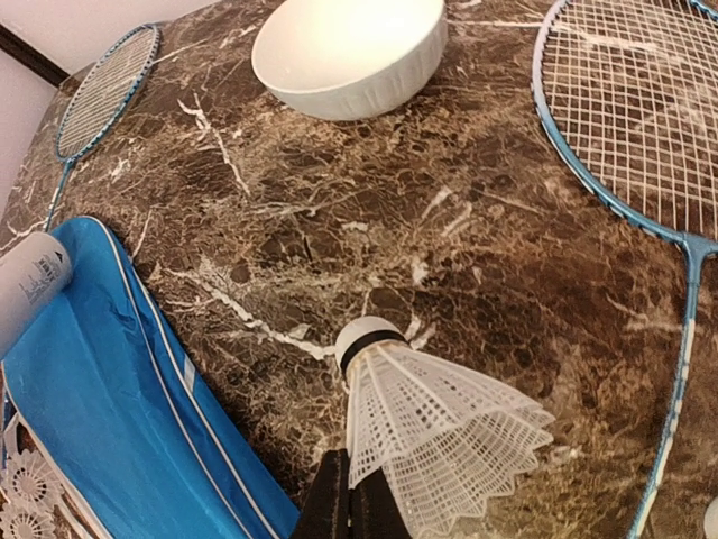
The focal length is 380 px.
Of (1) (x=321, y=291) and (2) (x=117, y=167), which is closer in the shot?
(1) (x=321, y=291)

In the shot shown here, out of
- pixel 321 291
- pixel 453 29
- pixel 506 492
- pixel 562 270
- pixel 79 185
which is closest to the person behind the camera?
pixel 506 492

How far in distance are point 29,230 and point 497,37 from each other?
0.586m

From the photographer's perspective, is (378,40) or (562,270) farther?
(378,40)

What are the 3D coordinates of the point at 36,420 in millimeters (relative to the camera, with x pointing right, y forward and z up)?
(-309, 273, -149)

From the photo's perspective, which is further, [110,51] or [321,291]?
[110,51]

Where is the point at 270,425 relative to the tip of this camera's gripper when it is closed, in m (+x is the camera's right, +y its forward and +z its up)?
(-0.045, 0.112, -0.037)

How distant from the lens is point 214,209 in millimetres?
267

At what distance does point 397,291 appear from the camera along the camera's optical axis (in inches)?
7.95

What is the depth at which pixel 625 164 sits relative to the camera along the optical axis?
0.171 metres

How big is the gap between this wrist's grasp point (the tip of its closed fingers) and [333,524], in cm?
3.3

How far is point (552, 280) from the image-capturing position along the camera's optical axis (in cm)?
17.4

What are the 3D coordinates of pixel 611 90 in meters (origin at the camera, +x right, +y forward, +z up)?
(0.164, 0.183, 0.112)

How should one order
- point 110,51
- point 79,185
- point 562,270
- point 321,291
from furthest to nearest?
point 110,51
point 79,185
point 321,291
point 562,270

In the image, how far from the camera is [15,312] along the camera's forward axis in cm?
23.8

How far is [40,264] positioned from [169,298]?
0.471 ft

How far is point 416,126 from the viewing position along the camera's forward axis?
22.6 centimetres

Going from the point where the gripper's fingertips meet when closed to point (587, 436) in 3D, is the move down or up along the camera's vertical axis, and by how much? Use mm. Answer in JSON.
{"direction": "down", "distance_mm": 27}

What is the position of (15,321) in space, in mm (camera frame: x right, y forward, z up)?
(-283, 239, -44)

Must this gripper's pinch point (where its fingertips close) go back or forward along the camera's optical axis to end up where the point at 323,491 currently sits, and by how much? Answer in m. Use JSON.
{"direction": "back", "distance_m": 0.021}

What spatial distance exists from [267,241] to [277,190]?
0.120ft

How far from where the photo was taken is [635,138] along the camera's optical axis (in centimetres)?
17.2

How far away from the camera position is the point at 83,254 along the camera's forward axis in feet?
1.006

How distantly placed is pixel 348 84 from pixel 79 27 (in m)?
0.625

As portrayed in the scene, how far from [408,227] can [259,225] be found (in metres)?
0.099

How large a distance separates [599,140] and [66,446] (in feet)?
1.509

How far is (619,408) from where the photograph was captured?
0.144m
